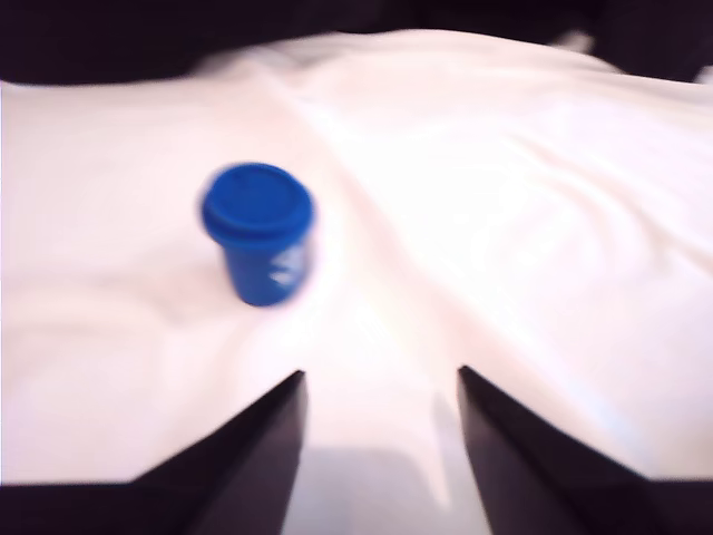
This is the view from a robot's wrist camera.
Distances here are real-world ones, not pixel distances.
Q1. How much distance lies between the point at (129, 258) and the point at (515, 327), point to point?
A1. Roughly 15.9 cm.

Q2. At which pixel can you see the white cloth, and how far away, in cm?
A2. (534, 222), 24.5 cm

